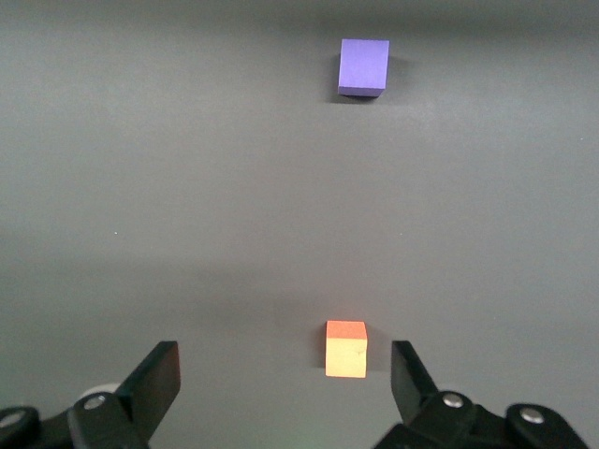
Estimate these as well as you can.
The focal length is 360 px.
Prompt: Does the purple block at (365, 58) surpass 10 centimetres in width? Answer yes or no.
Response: no

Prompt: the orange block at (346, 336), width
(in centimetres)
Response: Close to 6.0 centimetres.

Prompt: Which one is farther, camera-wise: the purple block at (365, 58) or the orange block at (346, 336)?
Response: The orange block is the farther one.

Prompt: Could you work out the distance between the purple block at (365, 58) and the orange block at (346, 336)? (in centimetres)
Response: I'd say 39.5 centimetres.

